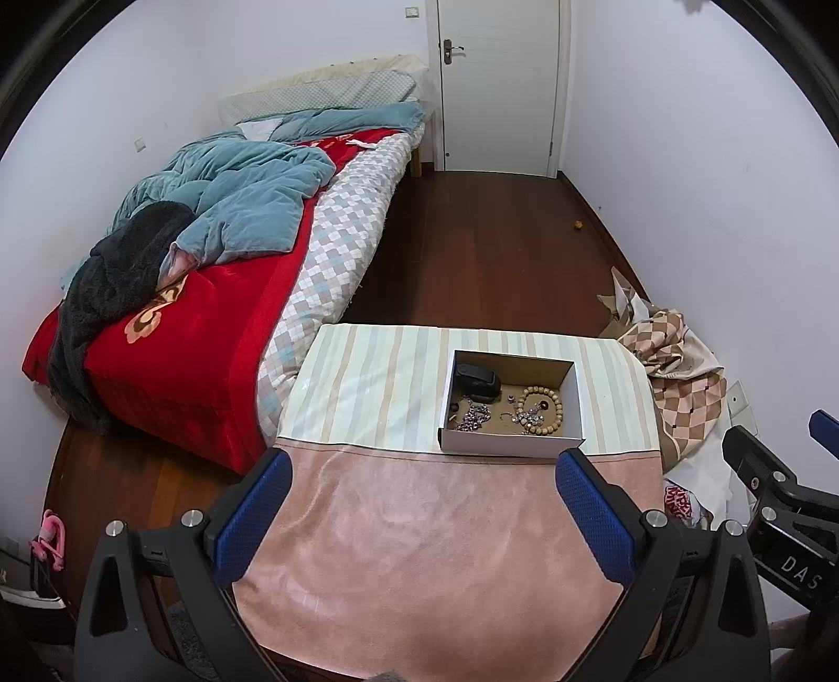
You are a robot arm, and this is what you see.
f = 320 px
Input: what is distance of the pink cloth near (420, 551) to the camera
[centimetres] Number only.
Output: 33.9
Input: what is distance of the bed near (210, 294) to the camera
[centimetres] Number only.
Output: 56.9
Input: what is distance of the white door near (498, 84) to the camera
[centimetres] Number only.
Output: 152.1
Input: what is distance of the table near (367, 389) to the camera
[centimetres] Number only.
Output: 48.4
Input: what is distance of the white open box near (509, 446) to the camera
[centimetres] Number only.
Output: 38.0
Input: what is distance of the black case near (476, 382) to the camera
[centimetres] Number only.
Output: 44.0
